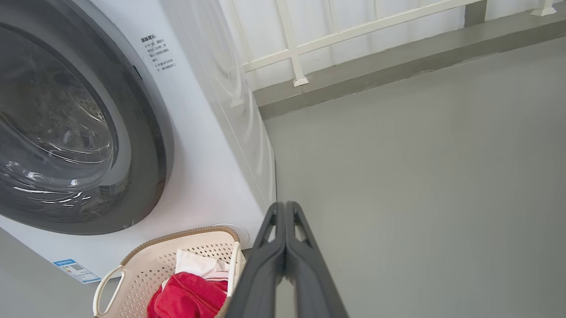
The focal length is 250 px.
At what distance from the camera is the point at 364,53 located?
1.39 m

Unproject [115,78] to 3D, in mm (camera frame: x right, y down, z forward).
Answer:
(-225, -108, 342)

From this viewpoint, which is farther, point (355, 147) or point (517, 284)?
point (355, 147)

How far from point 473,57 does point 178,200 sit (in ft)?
4.42

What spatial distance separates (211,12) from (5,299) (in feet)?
3.80

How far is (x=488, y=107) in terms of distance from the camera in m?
0.84

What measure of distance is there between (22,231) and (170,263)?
349mm

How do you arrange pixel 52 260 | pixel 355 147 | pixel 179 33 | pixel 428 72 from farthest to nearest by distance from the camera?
pixel 428 72
pixel 355 147
pixel 52 260
pixel 179 33

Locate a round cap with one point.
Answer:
(244, 236)

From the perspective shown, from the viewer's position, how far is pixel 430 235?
0.53 metres

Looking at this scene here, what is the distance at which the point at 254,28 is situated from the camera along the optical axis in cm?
125.5

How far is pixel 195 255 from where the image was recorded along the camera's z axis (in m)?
0.57

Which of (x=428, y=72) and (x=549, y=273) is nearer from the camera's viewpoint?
(x=549, y=273)

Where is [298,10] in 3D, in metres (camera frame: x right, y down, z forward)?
(0.070, -0.674, 1.232)

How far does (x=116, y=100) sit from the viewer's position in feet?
1.19

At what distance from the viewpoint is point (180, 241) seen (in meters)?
0.55

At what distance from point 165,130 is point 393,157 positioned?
2.126ft

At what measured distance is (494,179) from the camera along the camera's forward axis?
60.1 centimetres
